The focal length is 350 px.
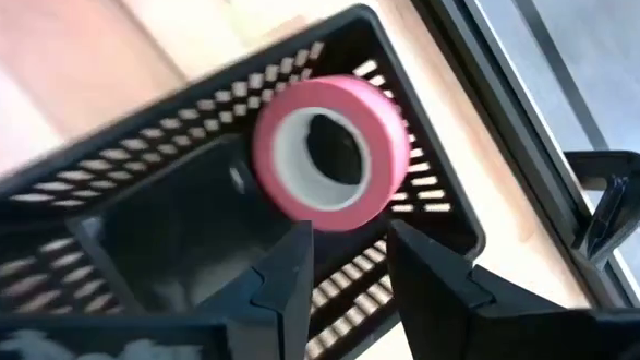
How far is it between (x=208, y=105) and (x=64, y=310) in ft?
0.30

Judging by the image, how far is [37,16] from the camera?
0.15m

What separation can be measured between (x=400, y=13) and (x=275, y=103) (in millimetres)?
104

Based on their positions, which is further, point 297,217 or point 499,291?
point 297,217

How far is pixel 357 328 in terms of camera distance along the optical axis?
136 mm

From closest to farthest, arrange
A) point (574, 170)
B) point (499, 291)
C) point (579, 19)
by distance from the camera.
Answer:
1. point (499, 291)
2. point (574, 170)
3. point (579, 19)

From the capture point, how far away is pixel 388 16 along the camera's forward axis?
195 mm

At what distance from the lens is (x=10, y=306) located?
0.11 m

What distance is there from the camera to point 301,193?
0.15 metres

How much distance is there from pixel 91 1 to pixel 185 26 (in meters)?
0.04

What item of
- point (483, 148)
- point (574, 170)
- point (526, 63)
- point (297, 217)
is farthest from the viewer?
point (526, 63)

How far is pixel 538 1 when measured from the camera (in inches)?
54.01

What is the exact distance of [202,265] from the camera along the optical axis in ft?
0.54

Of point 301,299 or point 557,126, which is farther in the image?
point 557,126

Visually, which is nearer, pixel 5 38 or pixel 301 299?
pixel 301 299

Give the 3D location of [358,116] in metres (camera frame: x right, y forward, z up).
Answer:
(0.014, 0.127, 0.023)

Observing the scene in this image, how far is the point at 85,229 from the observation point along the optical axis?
0.15 meters

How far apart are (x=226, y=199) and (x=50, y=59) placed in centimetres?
9.3

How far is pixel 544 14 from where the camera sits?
54.45 inches

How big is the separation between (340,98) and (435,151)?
0.141 ft

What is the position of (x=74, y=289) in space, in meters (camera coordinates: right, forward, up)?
(-0.097, 0.140, -0.043)

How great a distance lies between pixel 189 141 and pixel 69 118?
0.05 meters

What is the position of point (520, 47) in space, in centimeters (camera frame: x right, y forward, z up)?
(77.1, 134.3, 50.9)
